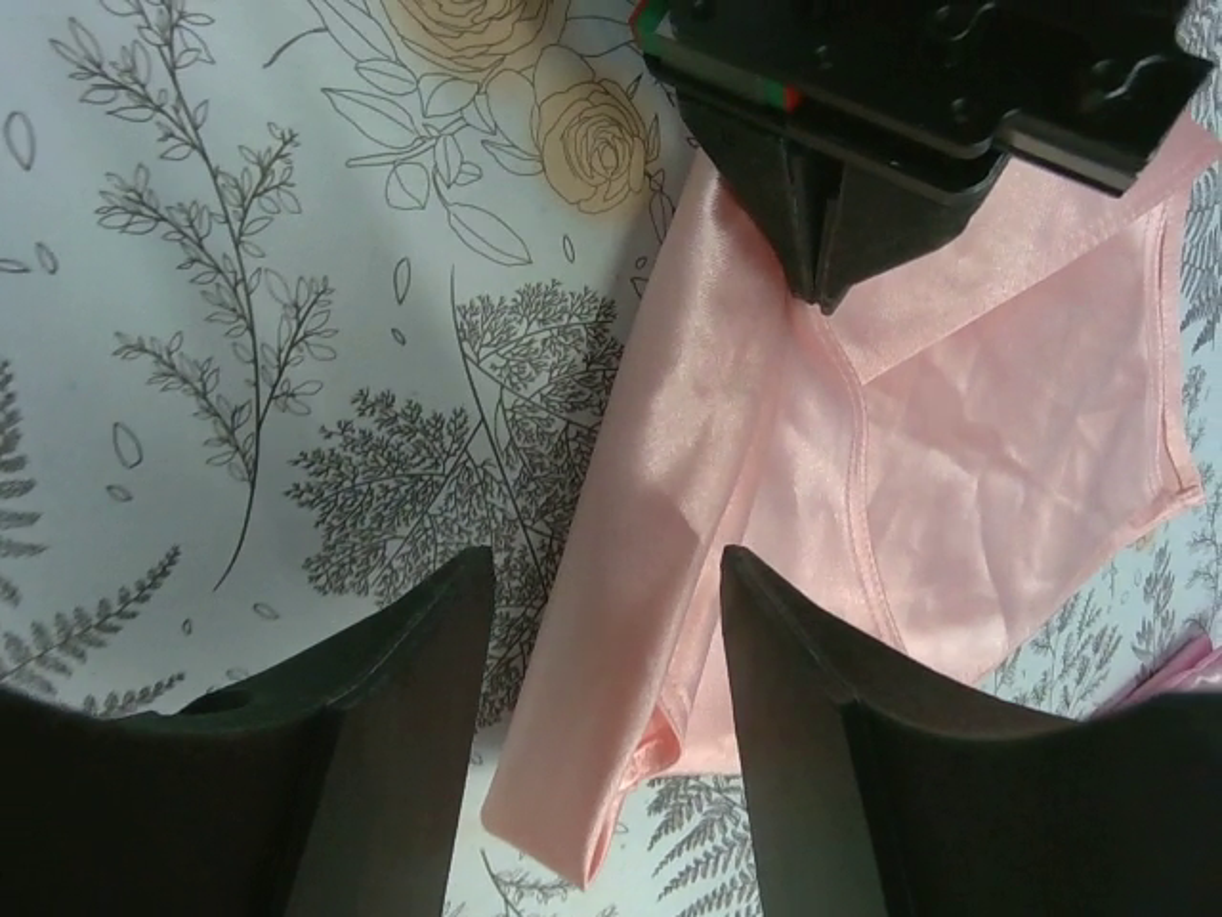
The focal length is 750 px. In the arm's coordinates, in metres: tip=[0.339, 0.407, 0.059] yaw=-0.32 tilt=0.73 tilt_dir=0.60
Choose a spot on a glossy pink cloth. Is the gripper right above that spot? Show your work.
Glossy pink cloth: pixel (936, 453)
Going straight down, the gripper lands at: (531, 504)
Offset right in the image ≈ 0.144 m
Offset up in the image ≈ -0.008 m (as if seen from straight overhead; perspective puts the point's pixel above the landing spot)
Image right, in the arm's axes = (cos(yaw), sin(yaw)) = (cos(-0.32), sin(-0.32)) = (0.949, -0.315)
Image up, in the arm's axes = (-sin(yaw), cos(yaw)) = (0.315, 0.949)
Move = offset right × image right + offset up × image up = 0.144 × (0.949, -0.315) + (-0.008) × (0.315, 0.949) = (0.134, -0.053) m
Goal = tip + move = (0.339, 0.407) + (0.134, -0.053) = (0.473, 0.354) m
Distance to move = √(0.134² + (-0.053)²) = 0.144 m
Lined up (within 0.02 m)? 0.144 ≥ 0.02, so no
